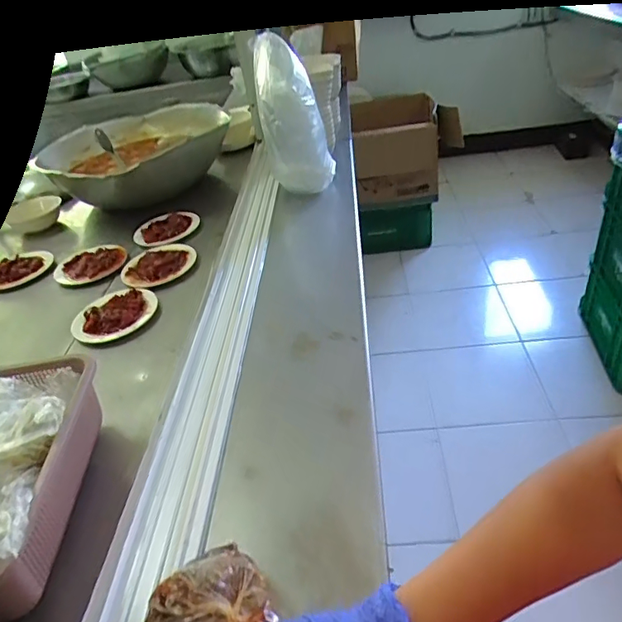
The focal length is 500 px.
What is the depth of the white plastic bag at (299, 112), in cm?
104.3
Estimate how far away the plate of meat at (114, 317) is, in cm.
85.9
